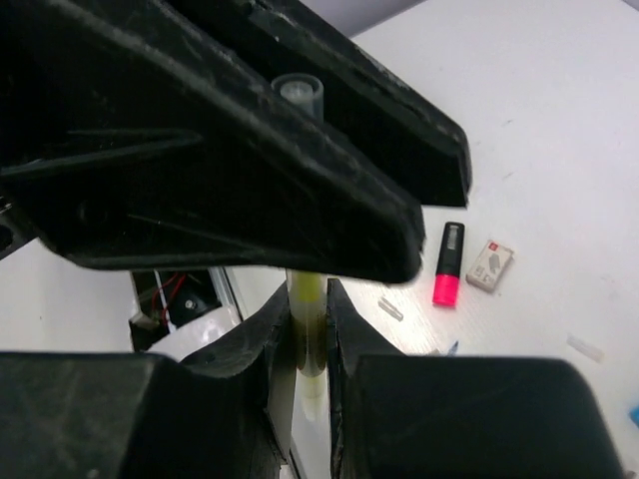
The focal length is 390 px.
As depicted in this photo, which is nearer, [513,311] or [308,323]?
[308,323]

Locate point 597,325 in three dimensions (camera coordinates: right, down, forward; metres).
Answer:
(0.284, 0.094, 0.408)

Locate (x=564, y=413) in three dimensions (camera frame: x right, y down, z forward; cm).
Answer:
(1.9, 1.4, 3.1)

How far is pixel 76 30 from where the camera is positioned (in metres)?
0.059

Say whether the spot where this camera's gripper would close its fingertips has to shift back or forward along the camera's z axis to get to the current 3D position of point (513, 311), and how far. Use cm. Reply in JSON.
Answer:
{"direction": "forward", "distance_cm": 28.3}

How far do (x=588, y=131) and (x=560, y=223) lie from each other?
144 millimetres

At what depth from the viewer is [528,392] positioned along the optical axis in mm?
32

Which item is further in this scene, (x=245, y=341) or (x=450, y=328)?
(x=450, y=328)

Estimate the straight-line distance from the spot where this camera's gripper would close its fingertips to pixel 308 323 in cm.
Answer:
3.6

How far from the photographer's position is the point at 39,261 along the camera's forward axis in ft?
2.021

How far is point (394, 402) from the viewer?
0.103 feet

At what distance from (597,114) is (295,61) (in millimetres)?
590

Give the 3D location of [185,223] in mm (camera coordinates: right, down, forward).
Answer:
(-31, -3, 85)

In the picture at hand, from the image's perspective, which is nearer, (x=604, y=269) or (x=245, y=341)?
(x=245, y=341)

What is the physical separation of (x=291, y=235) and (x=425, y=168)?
0.027m

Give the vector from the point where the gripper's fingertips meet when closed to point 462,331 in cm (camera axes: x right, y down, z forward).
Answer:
(15.6, 8.7, 28.6)

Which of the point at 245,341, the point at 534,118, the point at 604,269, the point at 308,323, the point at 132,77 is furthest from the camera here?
the point at 534,118

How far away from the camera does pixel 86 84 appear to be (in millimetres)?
68

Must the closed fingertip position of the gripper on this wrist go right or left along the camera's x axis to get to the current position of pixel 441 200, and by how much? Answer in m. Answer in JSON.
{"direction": "right", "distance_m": 0.027}

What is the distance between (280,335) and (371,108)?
0.055m

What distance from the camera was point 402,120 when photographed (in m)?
0.067

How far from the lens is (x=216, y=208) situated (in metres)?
0.076

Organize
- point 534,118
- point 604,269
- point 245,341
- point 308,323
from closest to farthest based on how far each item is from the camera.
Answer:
point 245,341 < point 308,323 < point 604,269 < point 534,118

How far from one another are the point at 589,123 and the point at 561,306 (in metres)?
0.259

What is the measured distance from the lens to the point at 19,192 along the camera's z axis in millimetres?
80

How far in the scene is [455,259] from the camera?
1.501 ft
